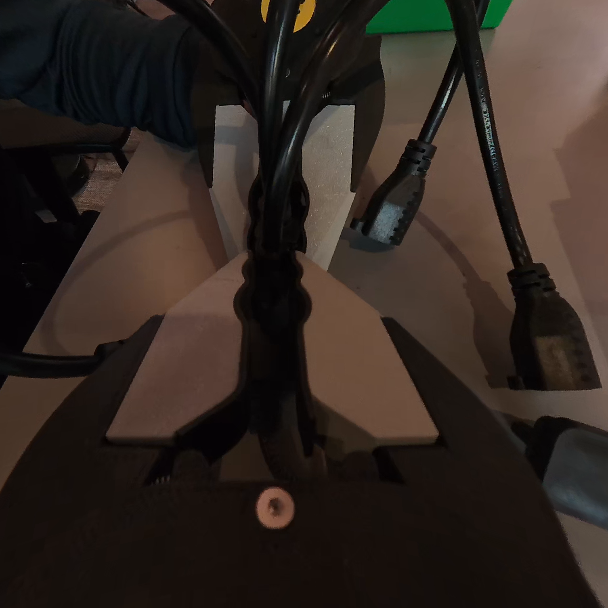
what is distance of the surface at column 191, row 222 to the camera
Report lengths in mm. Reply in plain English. The surface at column 191, row 222 sits 237 mm from the camera.
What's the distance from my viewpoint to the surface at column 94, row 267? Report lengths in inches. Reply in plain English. The distance between the lens and the surface at column 94, row 267 is 8.5 in.
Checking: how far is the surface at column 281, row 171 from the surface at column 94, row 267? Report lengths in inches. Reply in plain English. The Euclidean distance from the surface at column 281, row 171 to the surface at column 94, row 267 measures 7.1 in.
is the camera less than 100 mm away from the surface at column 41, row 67 Nope
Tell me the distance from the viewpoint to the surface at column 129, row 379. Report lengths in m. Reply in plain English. The depth of the surface at column 129, row 379 is 0.073 m.
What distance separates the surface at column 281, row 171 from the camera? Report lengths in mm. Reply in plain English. The camera is separated from the surface at column 281, row 171 by 108 mm.
